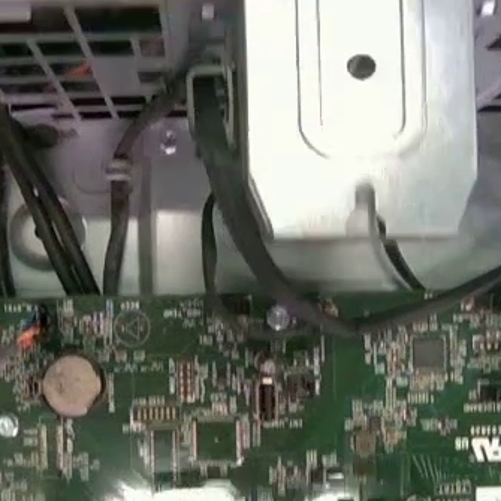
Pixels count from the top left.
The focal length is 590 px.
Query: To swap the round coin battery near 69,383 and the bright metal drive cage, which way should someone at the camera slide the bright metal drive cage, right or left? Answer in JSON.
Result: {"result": "left"}
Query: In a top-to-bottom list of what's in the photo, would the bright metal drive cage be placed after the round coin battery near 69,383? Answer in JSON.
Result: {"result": "no"}
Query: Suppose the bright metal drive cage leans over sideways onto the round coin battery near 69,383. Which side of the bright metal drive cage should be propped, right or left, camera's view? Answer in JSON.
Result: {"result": "left"}
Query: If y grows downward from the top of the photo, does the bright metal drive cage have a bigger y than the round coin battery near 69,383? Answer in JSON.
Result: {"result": "no"}
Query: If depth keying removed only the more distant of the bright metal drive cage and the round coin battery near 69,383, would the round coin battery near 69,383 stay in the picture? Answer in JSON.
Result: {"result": "no"}
